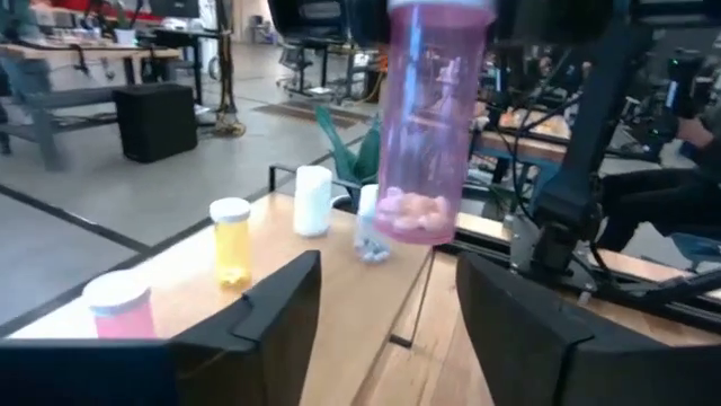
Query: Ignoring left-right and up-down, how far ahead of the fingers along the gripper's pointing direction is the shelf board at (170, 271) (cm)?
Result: 15.1 cm
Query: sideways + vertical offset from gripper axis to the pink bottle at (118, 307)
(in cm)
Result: 12.1 cm to the left, 4.4 cm down
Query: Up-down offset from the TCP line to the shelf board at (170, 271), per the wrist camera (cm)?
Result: 8.9 cm down
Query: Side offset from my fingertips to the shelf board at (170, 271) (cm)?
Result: 16.0 cm to the left
